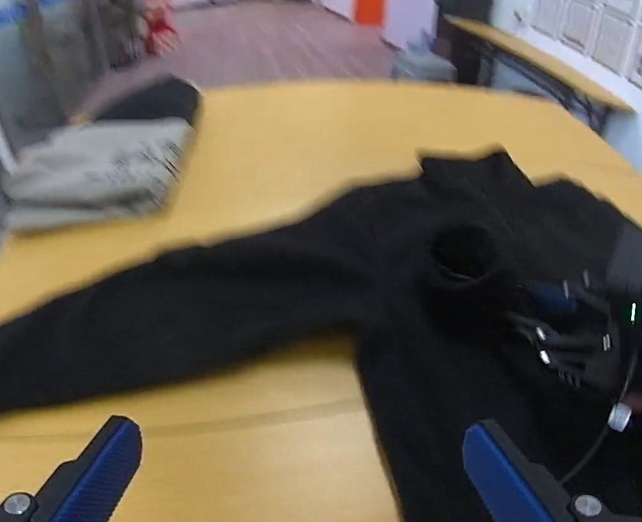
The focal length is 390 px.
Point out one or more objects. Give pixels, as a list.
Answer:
- folded beige garment (101, 172)
- yellow table (254, 510)

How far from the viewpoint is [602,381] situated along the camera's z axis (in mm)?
309

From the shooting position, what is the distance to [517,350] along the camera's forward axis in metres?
0.408

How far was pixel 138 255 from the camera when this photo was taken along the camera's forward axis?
0.546 m

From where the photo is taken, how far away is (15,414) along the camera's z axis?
13.82 inches

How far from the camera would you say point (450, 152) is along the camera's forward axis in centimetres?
80.7

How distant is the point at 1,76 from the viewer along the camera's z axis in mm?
1593

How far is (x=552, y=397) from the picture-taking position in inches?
14.26

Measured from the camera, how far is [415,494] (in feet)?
1.038

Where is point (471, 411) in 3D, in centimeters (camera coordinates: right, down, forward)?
(15.9, 15.3, 36.9)
